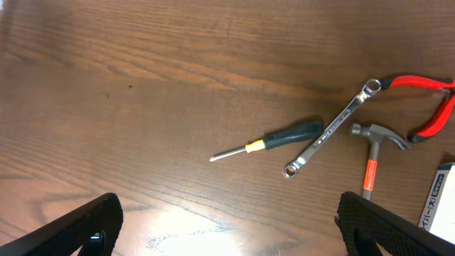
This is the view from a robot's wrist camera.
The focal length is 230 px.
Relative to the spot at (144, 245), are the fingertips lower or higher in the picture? higher
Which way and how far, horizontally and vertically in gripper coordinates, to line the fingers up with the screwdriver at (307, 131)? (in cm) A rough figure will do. 10 right and 5 down
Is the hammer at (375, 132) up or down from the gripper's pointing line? down
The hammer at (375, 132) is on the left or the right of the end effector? right
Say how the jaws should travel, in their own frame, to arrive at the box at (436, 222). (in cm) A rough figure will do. 22 right, 12 down and 11 forward
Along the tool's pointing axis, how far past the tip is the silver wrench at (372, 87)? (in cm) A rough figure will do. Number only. 21
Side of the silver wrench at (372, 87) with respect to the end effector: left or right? right
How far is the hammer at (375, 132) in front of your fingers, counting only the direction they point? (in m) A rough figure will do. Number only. 0.18
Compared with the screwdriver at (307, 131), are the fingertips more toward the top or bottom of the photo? bottom
